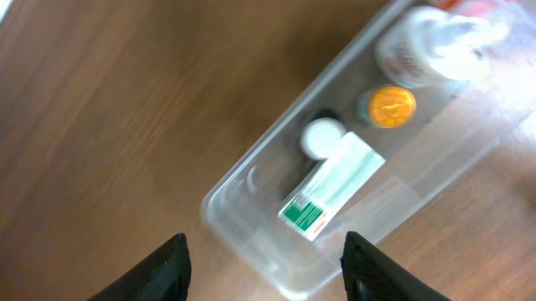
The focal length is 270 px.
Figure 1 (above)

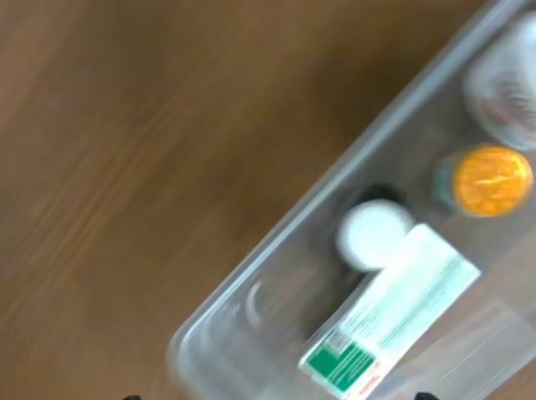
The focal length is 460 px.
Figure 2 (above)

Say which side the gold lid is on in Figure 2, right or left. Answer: right
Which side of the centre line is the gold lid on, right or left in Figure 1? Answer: right
